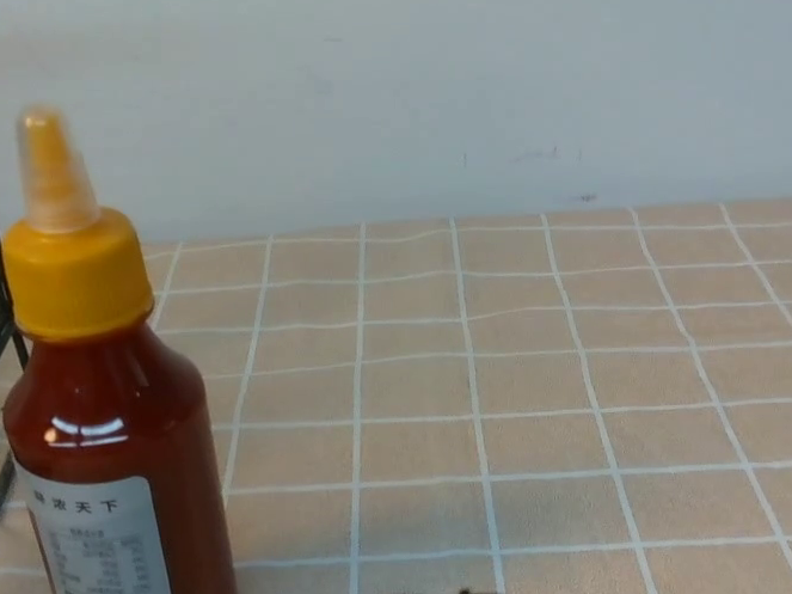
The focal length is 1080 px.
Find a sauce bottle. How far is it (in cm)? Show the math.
Position in the image: (121, 473)
Endpoints: (6, 436), (202, 380)
Apparent size = √((202 - 6)² + (436 - 380)²) = 204 px
Physical size ≈ 5.0 cm
Distance = focal length × physical size / apparent size = 1080 × 5.0 / 204 = 26.5 cm
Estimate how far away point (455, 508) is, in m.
0.379
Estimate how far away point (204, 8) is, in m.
0.533
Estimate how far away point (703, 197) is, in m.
0.597
